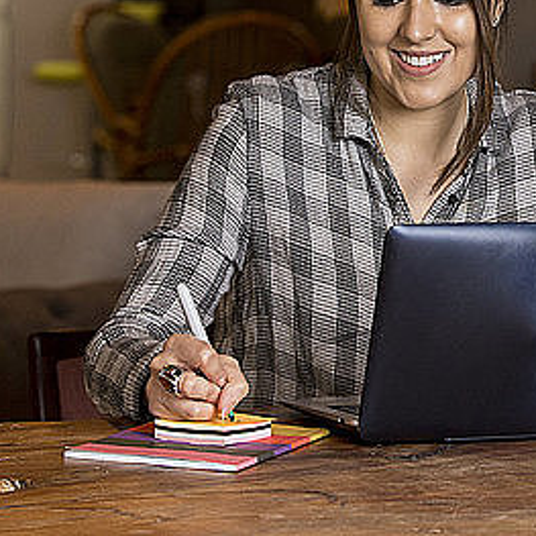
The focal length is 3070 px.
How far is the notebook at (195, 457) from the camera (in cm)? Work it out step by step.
Endpoints: (66, 447), (313, 444)
Actual span ≈ 26.0 cm
Span in the image = √((313 − 66)² + (447 − 444)²) = 247 px
Depth = focal length × actual span / span in the image = 3070 × 26.0 / 247 = 323.2 cm
